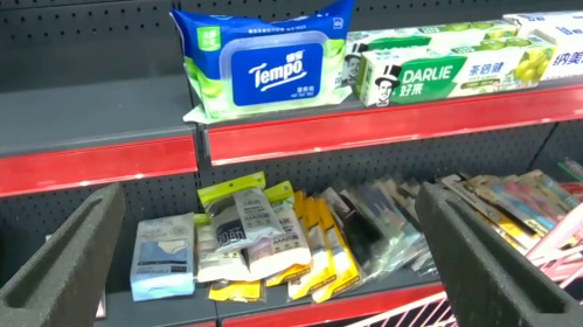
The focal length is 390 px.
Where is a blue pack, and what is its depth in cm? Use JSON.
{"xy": [264, 65], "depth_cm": 38.6}
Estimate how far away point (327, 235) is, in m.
0.828
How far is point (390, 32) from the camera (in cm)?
47.0
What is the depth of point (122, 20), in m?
0.602
